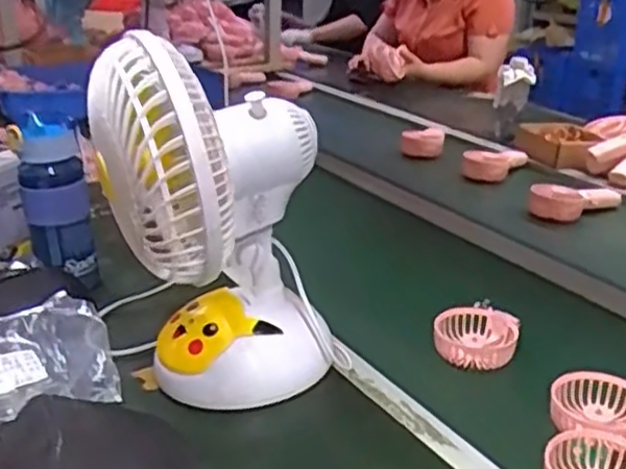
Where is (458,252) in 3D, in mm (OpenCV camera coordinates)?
(216, 27, 1106)

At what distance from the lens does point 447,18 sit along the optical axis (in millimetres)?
2177

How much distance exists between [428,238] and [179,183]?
602 mm

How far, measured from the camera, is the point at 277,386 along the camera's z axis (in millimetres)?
700

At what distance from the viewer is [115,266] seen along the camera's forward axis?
106.7 centimetres

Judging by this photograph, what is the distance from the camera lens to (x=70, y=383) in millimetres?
665

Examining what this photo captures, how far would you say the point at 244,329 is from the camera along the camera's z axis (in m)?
0.692

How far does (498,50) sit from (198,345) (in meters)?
1.805

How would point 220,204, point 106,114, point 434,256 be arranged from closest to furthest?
1. point 220,204
2. point 106,114
3. point 434,256

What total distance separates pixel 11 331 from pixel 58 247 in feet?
0.801

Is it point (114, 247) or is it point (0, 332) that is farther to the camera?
point (114, 247)

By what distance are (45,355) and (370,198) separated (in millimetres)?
550

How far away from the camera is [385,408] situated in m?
0.691

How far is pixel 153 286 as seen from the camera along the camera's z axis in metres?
0.845

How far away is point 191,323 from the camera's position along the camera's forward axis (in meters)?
0.713

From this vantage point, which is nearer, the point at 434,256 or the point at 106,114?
the point at 106,114

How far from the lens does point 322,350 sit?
73.3 cm

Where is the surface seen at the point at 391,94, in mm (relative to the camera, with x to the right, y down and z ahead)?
(213, -380, 2026)

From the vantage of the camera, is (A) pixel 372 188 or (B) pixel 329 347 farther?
(A) pixel 372 188

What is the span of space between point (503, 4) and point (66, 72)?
4.084ft

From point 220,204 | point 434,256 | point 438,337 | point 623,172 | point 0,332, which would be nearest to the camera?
point 220,204

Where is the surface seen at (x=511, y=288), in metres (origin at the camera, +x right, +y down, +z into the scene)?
(0.289, 0.078, 1.082)

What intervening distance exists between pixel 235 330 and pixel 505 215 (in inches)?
35.21
